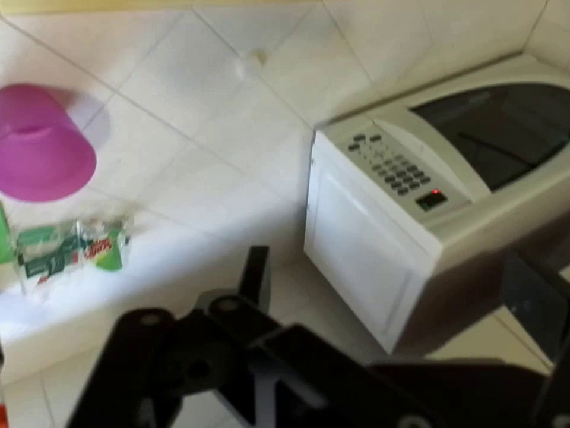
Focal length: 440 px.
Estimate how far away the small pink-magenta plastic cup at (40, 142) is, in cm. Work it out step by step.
Physical span ≈ 9.9 cm
Edges: (40, 88), (40, 201)
Span in the image = 201 - 88 = 113 px
Depth = focal length · physical span / span in the image = 440 · 9.9 / 113 = 38.5 cm
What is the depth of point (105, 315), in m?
0.639
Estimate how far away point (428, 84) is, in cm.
70.8
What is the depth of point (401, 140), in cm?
58.3
